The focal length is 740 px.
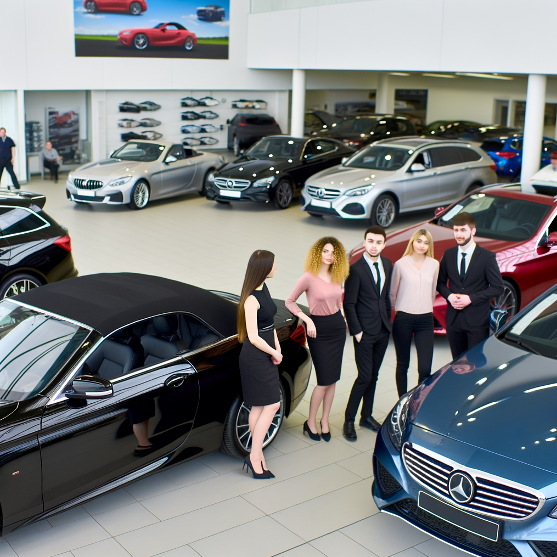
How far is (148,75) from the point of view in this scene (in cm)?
2107

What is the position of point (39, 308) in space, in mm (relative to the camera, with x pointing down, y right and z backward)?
(196, -1579, -4888)

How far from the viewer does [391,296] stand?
18.9 ft

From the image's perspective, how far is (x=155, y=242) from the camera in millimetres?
12909

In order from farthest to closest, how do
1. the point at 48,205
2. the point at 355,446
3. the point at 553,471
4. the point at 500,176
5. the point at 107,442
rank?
the point at 500,176
the point at 48,205
the point at 355,446
the point at 107,442
the point at 553,471

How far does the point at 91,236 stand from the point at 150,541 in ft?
30.8

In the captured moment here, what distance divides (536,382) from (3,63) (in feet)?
55.6

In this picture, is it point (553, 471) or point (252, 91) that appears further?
point (252, 91)

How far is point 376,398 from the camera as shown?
21.7ft

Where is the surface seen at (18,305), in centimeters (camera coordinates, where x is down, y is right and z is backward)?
(18, -176, -501)

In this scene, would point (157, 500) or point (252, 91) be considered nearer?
point (157, 500)

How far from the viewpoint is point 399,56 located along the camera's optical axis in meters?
17.3

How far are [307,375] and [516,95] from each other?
26799 millimetres

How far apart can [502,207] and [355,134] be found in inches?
474

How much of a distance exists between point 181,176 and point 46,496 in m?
13.1

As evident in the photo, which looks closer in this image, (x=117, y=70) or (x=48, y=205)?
(x=48, y=205)

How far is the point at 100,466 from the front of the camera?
14.5 ft

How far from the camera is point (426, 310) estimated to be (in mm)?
5772

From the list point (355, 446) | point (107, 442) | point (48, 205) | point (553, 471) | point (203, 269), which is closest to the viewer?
point (553, 471)

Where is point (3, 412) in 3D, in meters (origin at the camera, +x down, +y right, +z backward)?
(0.76, -1.55, -4.16)

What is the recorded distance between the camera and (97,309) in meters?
4.77

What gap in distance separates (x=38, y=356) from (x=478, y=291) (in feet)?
11.3

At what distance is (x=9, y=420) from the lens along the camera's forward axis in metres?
4.11
